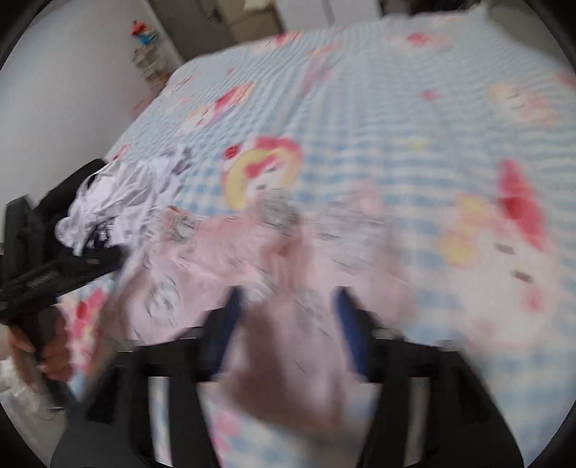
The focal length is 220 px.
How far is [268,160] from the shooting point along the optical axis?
26.7cm

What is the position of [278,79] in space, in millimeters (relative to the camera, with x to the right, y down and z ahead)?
(-22, -371, 433)

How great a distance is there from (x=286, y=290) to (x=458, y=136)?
294mm

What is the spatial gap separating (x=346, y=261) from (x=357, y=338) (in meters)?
0.088

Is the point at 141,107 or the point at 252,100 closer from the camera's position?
the point at 252,100

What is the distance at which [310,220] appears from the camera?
0.198 metres

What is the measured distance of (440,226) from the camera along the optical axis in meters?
0.159

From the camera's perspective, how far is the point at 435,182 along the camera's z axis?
0.184 meters

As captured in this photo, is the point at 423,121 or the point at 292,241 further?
the point at 423,121

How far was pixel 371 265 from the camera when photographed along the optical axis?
154 millimetres

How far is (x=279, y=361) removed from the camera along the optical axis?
0.133m

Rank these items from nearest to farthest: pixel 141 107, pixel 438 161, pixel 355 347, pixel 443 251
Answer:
pixel 355 347 → pixel 443 251 → pixel 438 161 → pixel 141 107

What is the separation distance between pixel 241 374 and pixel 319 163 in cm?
22.5

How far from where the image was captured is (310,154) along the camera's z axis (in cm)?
25.5

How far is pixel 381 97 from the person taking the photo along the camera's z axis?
0.970ft

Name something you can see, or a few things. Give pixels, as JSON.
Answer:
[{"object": "white wall", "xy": [72, 72]}]

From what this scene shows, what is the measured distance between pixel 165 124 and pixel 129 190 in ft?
1.254

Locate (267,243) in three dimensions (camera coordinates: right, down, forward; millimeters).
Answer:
(-16, 7, 178)
